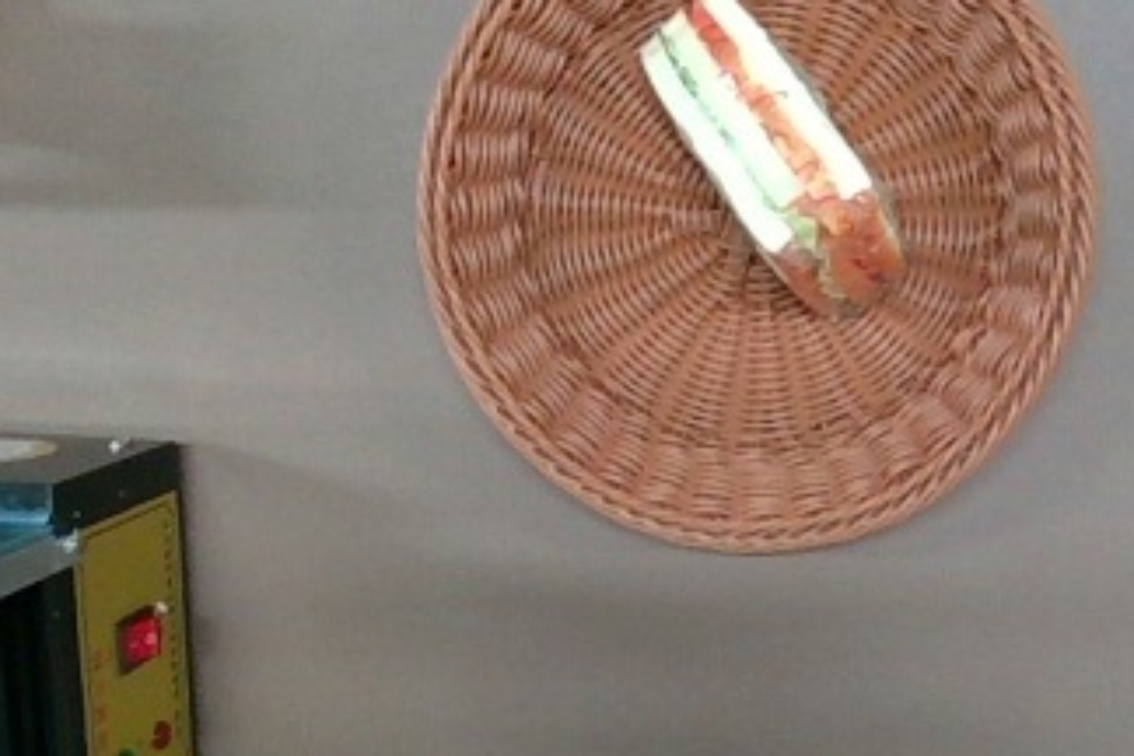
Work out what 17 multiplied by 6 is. 17 multiplied by 6 is 102.
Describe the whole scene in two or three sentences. A wrapped sandwich, or a model of one, lies on a round, brown woven wicker tray against a plain grey surface. At the lower left is part of a dark appliance with a gold-coloured panel and a red switch. The top of the tray is cut off by the edge of the photo.
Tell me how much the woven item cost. I can't tell its price from the photo.
Jaw opening for the sandwich at (771,145)? Give it in centimeters. Roughly is fine. 5 centimeters.
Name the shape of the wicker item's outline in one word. Round
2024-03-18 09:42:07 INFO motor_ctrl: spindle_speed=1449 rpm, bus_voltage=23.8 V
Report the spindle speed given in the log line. The spindle speed is 1449 rpm.
